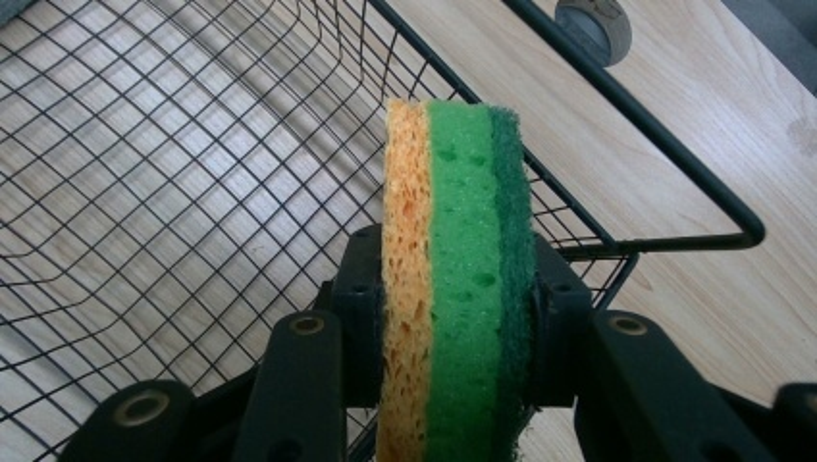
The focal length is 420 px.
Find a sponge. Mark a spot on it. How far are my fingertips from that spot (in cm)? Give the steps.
Where the fingertips would meet: at (440, 255), depth ≈ 11.2 cm
Sponge: at (457, 235), depth ≈ 7.6 cm
Forward = object depth - fingertip depth = 7.6 - 11.2 = -3.6 cm
Right of the fingertips ≈ 0.0 cm
Down from the fingertips ≈ -0.6 cm
Distance = sqrt(forward^2 + right^2 + down^2) = sqrt((-3.6)^2 + 0.0^2 + (-0.6)^2) = 3.6 cm
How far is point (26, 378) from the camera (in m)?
0.152
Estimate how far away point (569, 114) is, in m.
0.222
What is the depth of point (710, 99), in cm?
24.6
